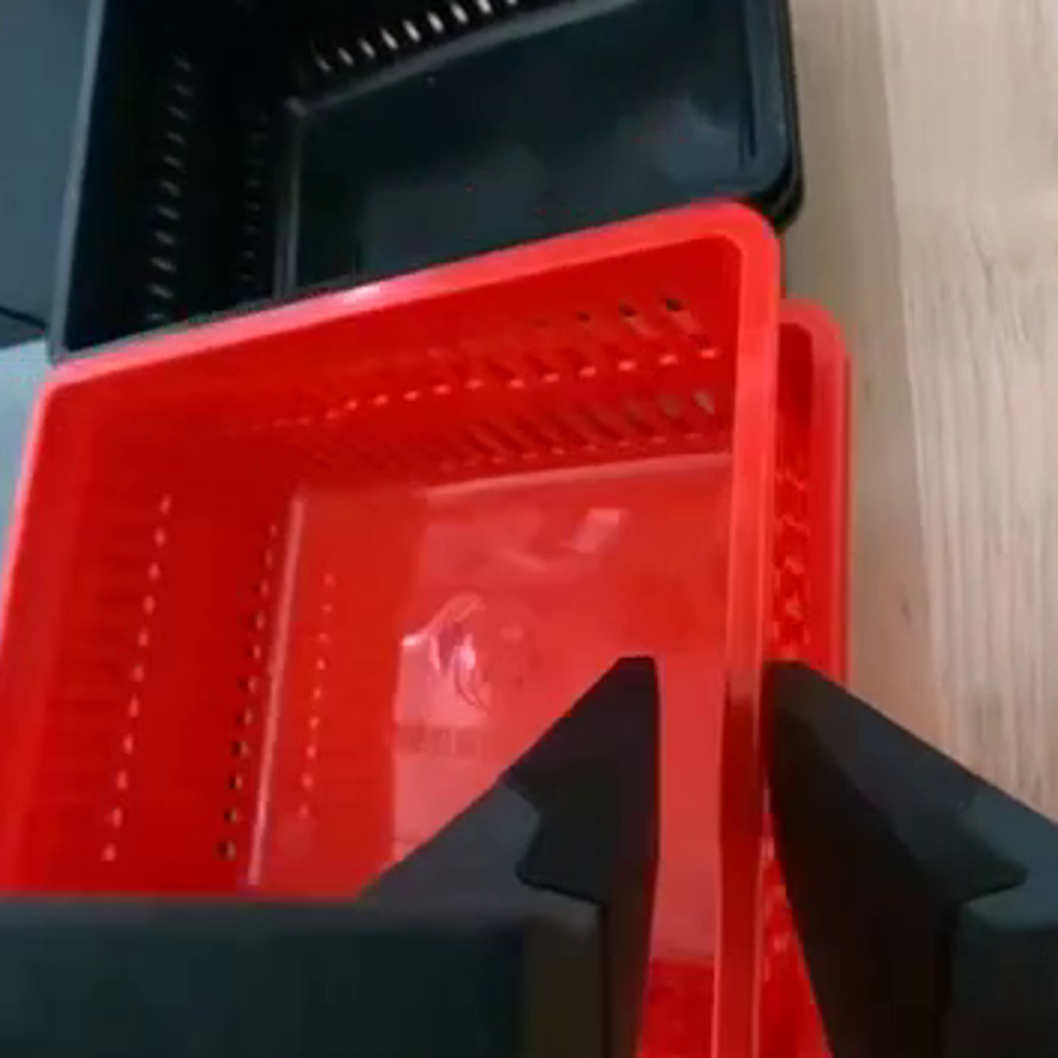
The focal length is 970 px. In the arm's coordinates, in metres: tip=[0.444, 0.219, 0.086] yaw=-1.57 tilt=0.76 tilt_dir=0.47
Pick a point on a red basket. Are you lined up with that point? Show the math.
Red basket: at (381, 569)
Spot straight below the gripper: (853, 771)
Error right in the picture ≈ -0.098 m
Error up in the picture ≈ 0.046 m
Picture right, in the arm's axes = (cos(yaw), sin(yaw)) = (cos(-1.57), sin(-1.57)) = (0.001, -1.000)
Picture up, in the arm's axes = (-sin(yaw), cos(yaw)) = (1.000, 0.001)
Move = error right × picture right + error up × picture up = -0.098 × (0.001, -1.000) + 0.046 × (1.000, 0.001) = (0.046, 0.098) m
New position = tip + move = (0.444, 0.219) + (0.046, 0.098) = (0.490, 0.317) m
Distance to move = √(0.046² + 0.098²) = 0.108 m
Lined up (within 0.02 m)? 0.108 ≥ 0.02, so no
